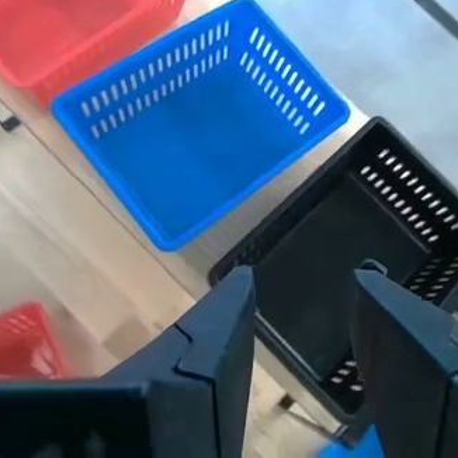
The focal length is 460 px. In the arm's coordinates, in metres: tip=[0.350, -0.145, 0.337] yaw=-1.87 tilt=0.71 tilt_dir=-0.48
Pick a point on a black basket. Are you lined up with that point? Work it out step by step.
Black basket: pixel (375, 214)
Where the gripper would land if lowered vertically: (214, 344)
Error right in the picture ≈ 0.106 m
Error up in the picture ≈ 0.088 m
Picture right, in the arm's axes = (cos(yaw), sin(yaw)) = (cos(-1.87), sin(-1.87)) = (-0.295, -0.956)
Picture up, in the arm's axes = (-sin(yaw), cos(yaw)) = (0.956, -0.295)
Move = error right × picture right + error up × picture up = 0.106 × (-0.295, -0.956) + 0.088 × (0.956, -0.295) = (0.053, -0.127) m
Target = tip + move = (0.350, -0.145) + (0.053, -0.127) = (0.403, -0.272) m
Distance to move = √(0.053² + (-0.127)²) = 0.138 m
Lined up (within 0.02 m)? 0.138 ≥ 0.02, so no
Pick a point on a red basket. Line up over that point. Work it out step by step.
Red basket: pixel (54, 13)
Where the gripper would land if lowered vertically: (214, 344)
Error right in the picture ≈ -0.141 m
Error up in the picture ≈ 0.234 m
Picture right, in the arm's axes = (cos(yaw), sin(yaw)) = (cos(-1.87), sin(-1.87)) = (-0.295, -0.956)
Picture up, in the arm's axes = (-sin(yaw), cos(yaw)) = (0.956, -0.295)
Move = error right × picture right + error up × picture up = -0.141 × (-0.295, -0.956) + 0.234 × (0.956, -0.295) = (0.265, 0.066) m
Target = tip + move = (0.350, -0.145) + (0.265, 0.066) = (0.615, -0.079) m
Distance to move = √(0.265² + 0.066²) = 0.273 m
Lined up to begin with (within 0.02 m)? 0.273 ≥ 0.02, so no
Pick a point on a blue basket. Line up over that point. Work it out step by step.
Blue basket: pixel (204, 113)
Where the gripper would land if lowered vertically: (214, 344)
Error right in the picture ≈ -0.024 m
Error up in the picture ≈ 0.158 m
Picture right, in the arm's axes = (cos(yaw), sin(yaw)) = (cos(-1.87), sin(-1.87)) = (-0.295, -0.956)
Picture up, in the arm's axes = (-sin(yaw), cos(yaw)) = (0.956, -0.295)
Move = error right × picture right + error up × picture up = -0.024 × (-0.295, -0.956) + 0.158 × (0.956, -0.295) = (0.158, -0.024) m
Target = tip + move = (0.350, -0.145) + (0.158, -0.024) = (0.508, -0.169) m
Distance to move = √(0.158² + (-0.024)²) = 0.160 m
Lined up to begin with (within 0.02 m)? 0.160 ≥ 0.02, so no
